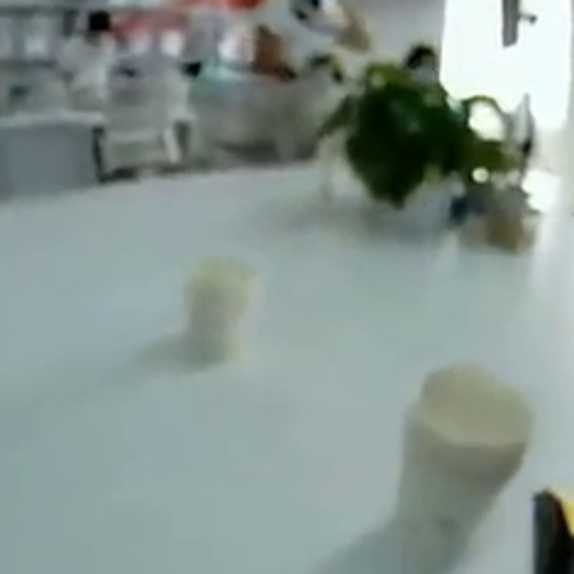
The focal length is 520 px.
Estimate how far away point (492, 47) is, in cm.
537.8
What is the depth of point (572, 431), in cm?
39.8
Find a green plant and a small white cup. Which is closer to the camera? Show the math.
Green plant: pixel (406, 130), depth ≈ 85.6 cm
Small white cup: pixel (223, 289), depth ≈ 51.4 cm
Compare the depths: 51.4 < 85.6
Closer to the camera: small white cup
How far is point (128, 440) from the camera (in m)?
0.408
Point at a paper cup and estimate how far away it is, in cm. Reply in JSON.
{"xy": [467, 426], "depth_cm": 25.8}
